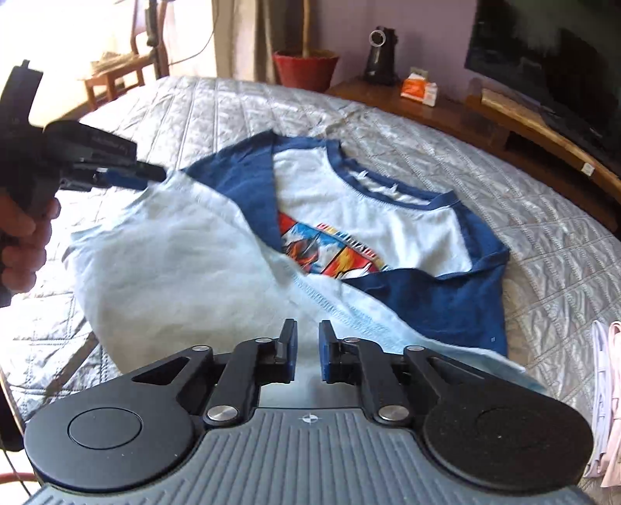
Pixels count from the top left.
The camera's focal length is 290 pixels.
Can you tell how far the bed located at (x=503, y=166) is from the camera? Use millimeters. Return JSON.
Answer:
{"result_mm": 376}
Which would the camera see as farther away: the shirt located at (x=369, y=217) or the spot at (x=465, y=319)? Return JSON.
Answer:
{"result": "shirt located at (x=369, y=217)"}
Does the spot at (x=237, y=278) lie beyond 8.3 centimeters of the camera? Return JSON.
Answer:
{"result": true}
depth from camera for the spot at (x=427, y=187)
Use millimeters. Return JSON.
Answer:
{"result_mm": 326}
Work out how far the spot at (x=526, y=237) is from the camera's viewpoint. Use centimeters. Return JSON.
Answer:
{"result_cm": 28.2}
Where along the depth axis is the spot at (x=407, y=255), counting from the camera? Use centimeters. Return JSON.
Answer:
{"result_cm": 24.9}
